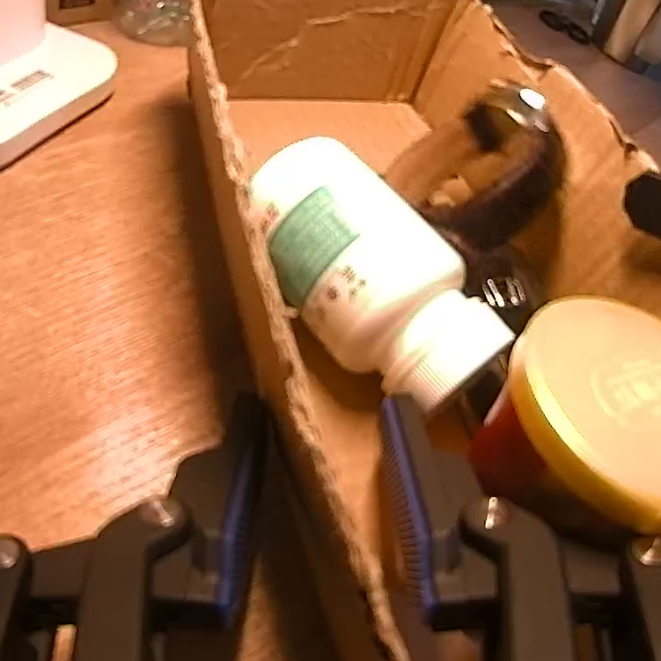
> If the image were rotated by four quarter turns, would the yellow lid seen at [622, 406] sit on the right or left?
right
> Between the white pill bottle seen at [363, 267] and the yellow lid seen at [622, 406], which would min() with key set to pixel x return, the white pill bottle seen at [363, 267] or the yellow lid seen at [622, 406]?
the white pill bottle
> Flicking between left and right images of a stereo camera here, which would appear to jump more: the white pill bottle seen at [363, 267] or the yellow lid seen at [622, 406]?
the yellow lid
